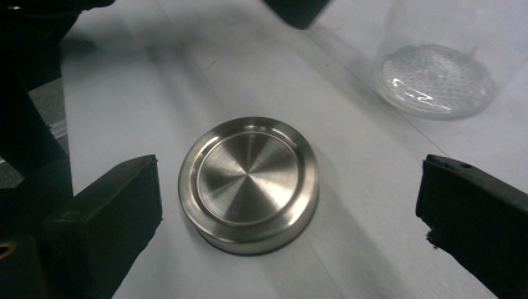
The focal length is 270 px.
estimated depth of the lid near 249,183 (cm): 13.4
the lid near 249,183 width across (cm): 6.9
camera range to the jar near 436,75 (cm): 18.3
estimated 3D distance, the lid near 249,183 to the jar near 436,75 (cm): 14.9
